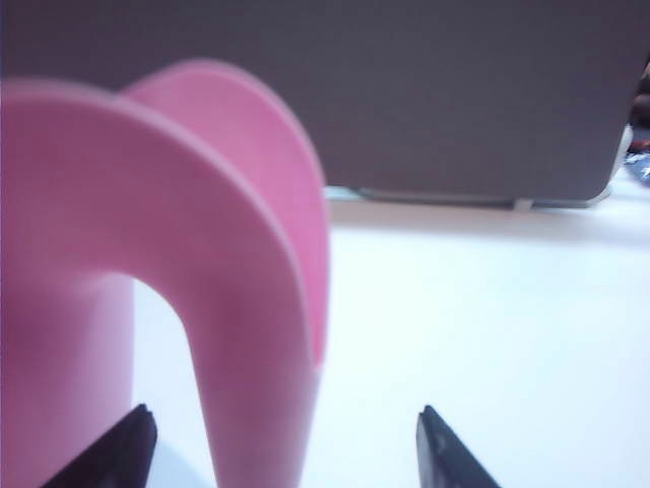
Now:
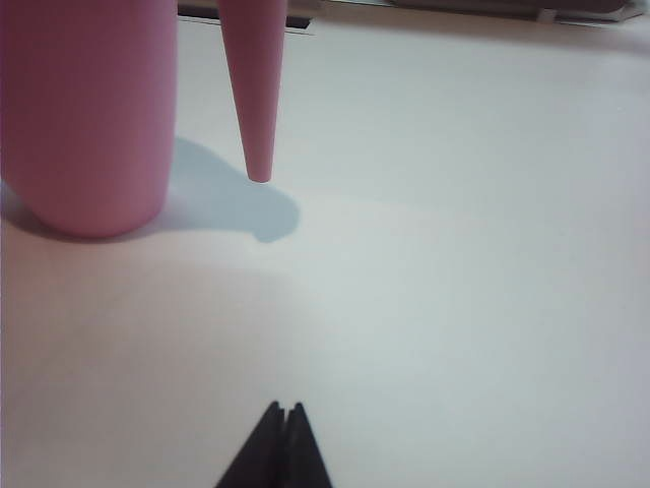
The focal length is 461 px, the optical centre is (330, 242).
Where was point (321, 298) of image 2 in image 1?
out of view
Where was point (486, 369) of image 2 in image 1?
out of view
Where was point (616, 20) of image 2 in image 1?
[591, 206]
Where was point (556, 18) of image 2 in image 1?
[532, 206]
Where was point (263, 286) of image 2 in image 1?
out of view
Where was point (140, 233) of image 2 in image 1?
out of view
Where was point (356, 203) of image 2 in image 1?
out of view
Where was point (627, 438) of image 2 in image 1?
out of view
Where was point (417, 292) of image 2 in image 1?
out of view
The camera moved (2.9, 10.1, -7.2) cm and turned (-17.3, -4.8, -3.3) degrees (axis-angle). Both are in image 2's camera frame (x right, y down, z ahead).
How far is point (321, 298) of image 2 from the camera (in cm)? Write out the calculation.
Match in image 1: out of view, so can't triangulate
Depth ≈ 26.1 cm
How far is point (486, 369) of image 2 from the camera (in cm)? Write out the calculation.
Match in image 1: out of view, so can't triangulate
Depth ≈ 23.2 cm
